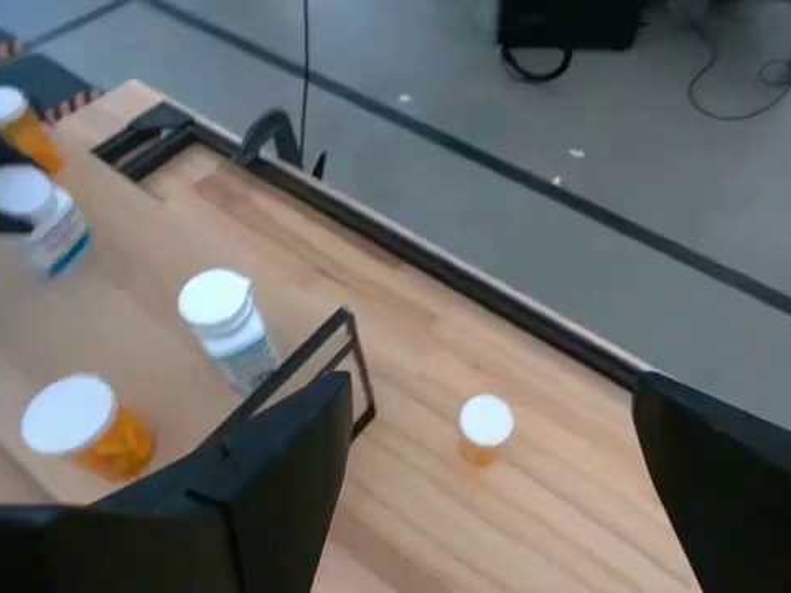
Q1. If the robot picked up the round white cap at (70, 414), would it need to carry it left or right to reach the white bottle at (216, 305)?
A: left
B: right
A1. B: right

Q2. Considering only vertical motion in the image, which direction moves the gripper away from the round white cap at (70, 414)?
A: up
B: down
A2. A: up

Q3. which way does the white bottle move in the image to get to the round white cap at (70, 414), up or down?
A: up
B: down
A3. B: down

